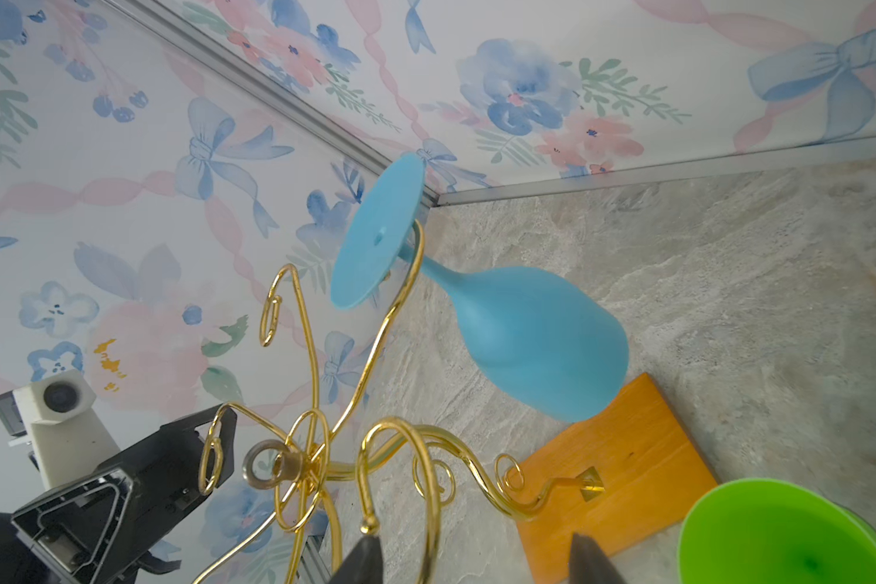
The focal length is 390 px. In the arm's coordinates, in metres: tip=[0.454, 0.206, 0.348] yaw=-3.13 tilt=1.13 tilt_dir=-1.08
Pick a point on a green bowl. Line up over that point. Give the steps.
Green bowl: pixel (787, 569)
Spot straight below the gripper: (702, 548)
Error right in the image ≈ 0.022 m
Error up in the image ≈ -0.011 m
Image right, in the arm's axes = (cos(yaw), sin(yaw)) = (cos(-3.13), sin(-3.13)) = (-1.000, -0.012)
Image up, in the arm's axes = (-sin(yaw), cos(yaw)) = (0.012, -1.000)
Move = error right * image right + error up * image up = 0.022 * (-1.000, -0.012) + (-0.011) * (0.012, -1.000) = (-0.022, 0.011) m
Goal = tip + move = (0.454, 0.206) + (-0.022, 0.011) = (0.432, 0.217) m
Length of the move = sqrt((-0.022)^2 + 0.011^2) = 0.025 m
Already lined up (within 0.02 m)? 0.025 >= 0.02, so no
